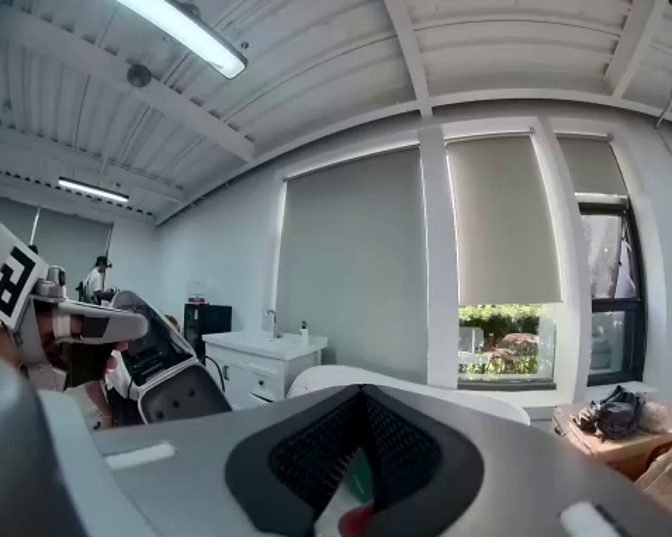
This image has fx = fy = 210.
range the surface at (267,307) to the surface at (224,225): 1.4 m
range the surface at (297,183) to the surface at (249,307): 1.4 m
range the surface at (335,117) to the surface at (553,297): 2.3 m
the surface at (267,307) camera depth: 2.1 m
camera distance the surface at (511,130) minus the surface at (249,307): -0.9 m
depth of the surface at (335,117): 1.8 m
